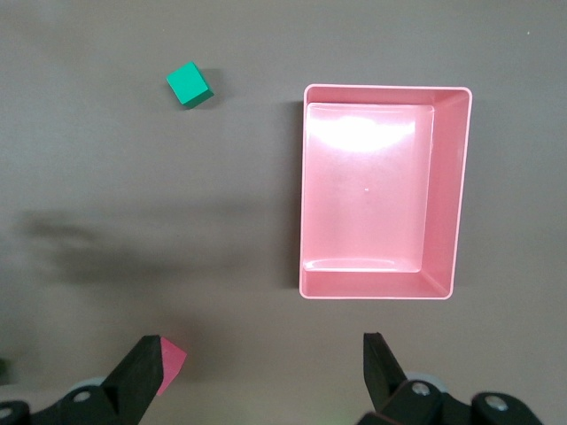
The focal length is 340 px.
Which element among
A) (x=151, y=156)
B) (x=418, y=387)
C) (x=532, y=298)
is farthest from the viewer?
(x=532, y=298)

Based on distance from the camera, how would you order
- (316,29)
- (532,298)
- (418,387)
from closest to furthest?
(418,387) < (316,29) < (532,298)

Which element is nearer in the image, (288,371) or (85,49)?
(85,49)

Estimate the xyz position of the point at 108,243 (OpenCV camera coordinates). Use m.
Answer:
(-0.323, 0.053, 0.622)

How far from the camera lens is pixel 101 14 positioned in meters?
0.552

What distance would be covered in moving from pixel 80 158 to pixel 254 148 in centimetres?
30.6

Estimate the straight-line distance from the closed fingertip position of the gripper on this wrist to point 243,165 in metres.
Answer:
0.462

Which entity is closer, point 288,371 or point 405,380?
point 405,380

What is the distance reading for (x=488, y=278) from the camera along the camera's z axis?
2.093ft

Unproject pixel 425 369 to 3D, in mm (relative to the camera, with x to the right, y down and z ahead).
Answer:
(277, 308, 672)

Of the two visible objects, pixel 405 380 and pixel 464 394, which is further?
pixel 464 394

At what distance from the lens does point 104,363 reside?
0.667 metres

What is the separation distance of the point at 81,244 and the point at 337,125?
50.8 cm

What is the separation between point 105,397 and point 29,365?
757 mm

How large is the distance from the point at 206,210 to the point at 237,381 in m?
0.347

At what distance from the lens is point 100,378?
0.673 m

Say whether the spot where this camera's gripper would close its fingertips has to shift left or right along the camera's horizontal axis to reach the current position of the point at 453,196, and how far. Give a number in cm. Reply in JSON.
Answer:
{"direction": "right", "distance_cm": 27.3}

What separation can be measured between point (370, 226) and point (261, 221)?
197mm

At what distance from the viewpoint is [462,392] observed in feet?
2.238

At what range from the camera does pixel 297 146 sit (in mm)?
593

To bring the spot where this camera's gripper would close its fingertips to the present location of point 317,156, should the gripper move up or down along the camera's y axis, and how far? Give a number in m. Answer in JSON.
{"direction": "up", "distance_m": 0.160}

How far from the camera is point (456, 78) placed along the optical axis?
573mm

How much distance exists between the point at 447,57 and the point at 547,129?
21.9cm

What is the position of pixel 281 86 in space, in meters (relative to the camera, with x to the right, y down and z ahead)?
(-0.007, -0.214, 0.574)

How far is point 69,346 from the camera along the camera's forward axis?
66.0cm

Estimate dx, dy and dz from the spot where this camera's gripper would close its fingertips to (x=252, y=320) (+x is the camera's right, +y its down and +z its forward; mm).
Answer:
(-51, 142, 487)

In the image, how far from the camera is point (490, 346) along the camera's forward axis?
664mm
